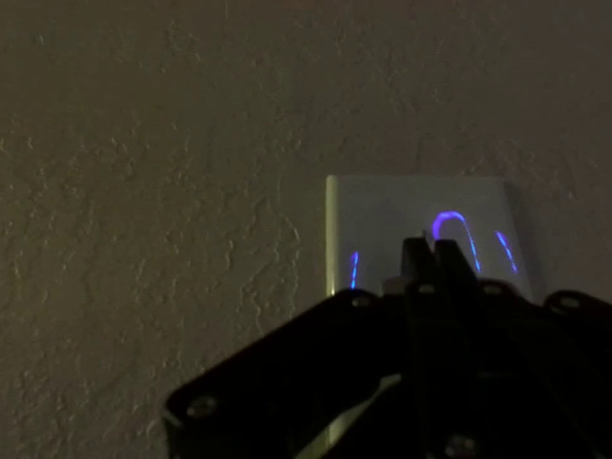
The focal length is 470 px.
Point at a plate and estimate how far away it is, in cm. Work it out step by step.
Pixel: (376, 210)
Edges: (325, 234), (532, 238)
Size in pixels = sqrt((532 - 325)^2 + (238 - 234)^2) = 207 px
Actual size ≈ 9.2 cm
Distance = focal length * actual size / size in pixels = 470 * 9.2 / 207 = 20.9 cm
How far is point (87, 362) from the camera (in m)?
0.171
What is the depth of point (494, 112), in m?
0.243
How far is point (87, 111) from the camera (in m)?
0.224
